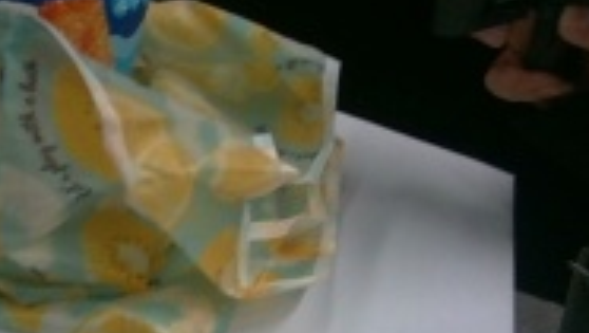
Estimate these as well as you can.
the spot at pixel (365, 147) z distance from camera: 50.0 centimetres
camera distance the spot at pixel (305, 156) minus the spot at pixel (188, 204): 14.8 centimetres
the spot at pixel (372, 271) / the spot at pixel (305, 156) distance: 7.0 centimetres
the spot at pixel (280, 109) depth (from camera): 40.9 centimetres
